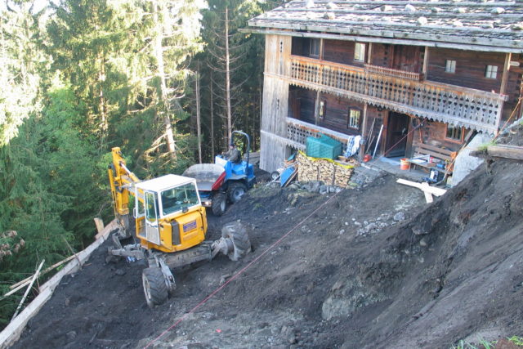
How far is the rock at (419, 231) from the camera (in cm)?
1048.4
